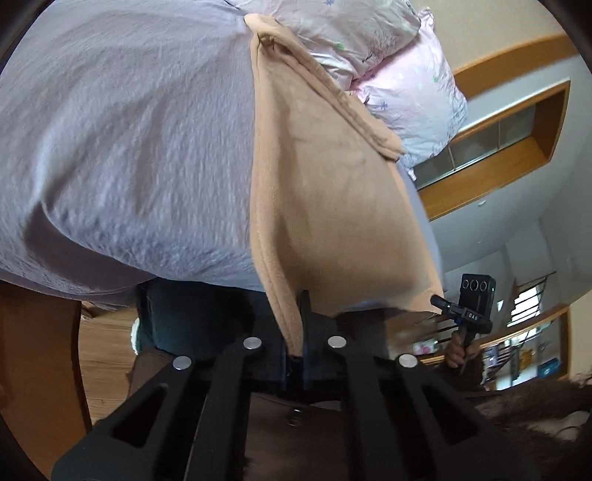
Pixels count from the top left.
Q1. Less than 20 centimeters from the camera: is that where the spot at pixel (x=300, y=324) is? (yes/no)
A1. Yes

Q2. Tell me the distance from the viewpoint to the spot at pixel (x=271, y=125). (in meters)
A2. 0.142 meters

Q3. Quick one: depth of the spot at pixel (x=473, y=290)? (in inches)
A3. 14.1 inches

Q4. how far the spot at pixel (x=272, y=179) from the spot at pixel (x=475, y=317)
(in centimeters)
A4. 43.6 centimeters

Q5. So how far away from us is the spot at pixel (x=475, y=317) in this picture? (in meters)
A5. 0.309 meters

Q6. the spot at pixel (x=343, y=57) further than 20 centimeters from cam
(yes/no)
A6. Yes

